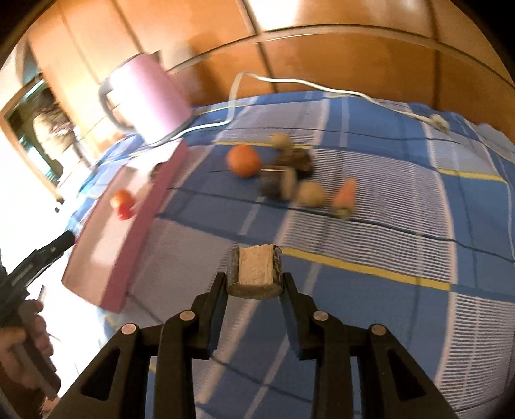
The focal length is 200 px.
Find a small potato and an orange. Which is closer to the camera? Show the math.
Small potato: at (312, 195), depth ≈ 17.9 cm
Orange: at (244, 162), depth ≈ 22.2 cm
Compare the depths: 17.9 < 22.2
Closer to the camera: small potato
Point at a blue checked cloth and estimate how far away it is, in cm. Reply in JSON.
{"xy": [421, 262], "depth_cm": 12.3}
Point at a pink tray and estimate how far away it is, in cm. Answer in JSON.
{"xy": [102, 262], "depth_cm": 23.7}
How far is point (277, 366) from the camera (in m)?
0.11
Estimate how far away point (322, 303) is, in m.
0.14
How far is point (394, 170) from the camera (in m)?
0.19
